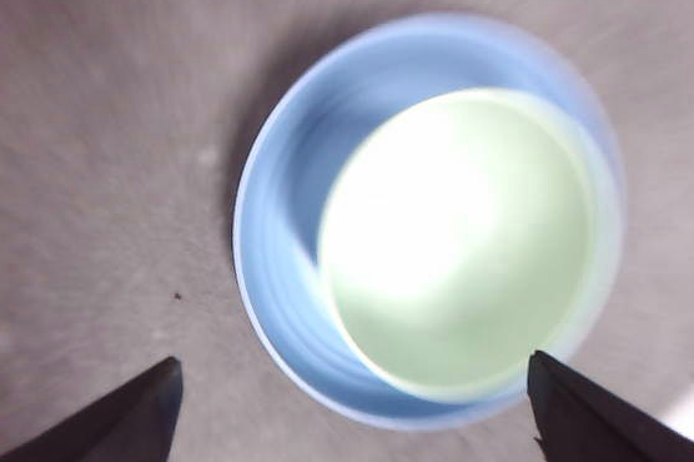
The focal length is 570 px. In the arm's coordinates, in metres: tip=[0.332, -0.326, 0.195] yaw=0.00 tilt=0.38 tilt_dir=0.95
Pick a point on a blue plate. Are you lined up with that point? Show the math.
Blue plate: at (405, 61)
Spot straight below the gripper: (285, 277)
Error right in the image ≈ 0.060 m
Error up in the image ≈ 0.107 m
Image right, in the arm's axes = (cos(yaw), sin(yaw)) = (cos(0.00), sin(0.00)) = (1.000, 0.000)
Image up, in the arm's axes = (-sin(yaw), cos(yaw)) = (0.000, 1.000)
Move = error right × image right + error up × image up = 0.060 × (1.000, 0.000) + 0.107 × (0.000, 1.000) = (0.060, 0.107) m
Goal = tip + move = (0.332, -0.326) + (0.060, 0.107) = (0.392, -0.219) m
Length of the move = √(0.060² + 0.107²) = 0.123 m
Lined up (within 0.02 m)? 0.123 ≥ 0.02, so no
